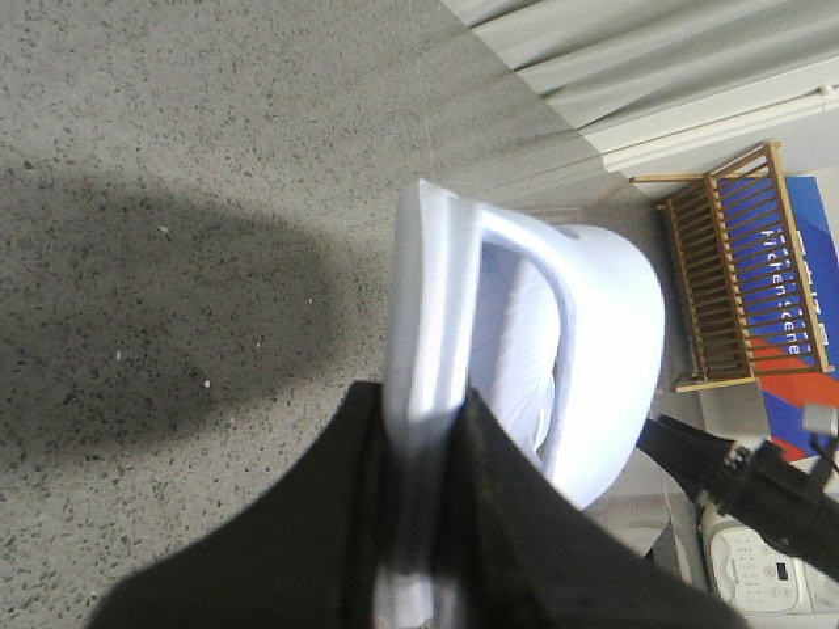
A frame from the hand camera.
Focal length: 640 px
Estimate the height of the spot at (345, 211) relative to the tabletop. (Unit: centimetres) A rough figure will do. 0 centimetres.
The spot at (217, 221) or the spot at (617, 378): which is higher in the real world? The spot at (617, 378).
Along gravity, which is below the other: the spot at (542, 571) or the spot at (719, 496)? The spot at (719, 496).
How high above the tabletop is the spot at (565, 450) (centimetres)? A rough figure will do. 17 centimetres.
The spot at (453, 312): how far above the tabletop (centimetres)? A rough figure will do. 19 centimetres.
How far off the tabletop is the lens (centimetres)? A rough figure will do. 24 centimetres.
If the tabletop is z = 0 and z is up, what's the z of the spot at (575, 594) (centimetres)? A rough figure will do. 21 centimetres.
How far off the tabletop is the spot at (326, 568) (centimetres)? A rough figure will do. 19 centimetres.
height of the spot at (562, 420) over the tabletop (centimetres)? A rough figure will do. 18 centimetres.
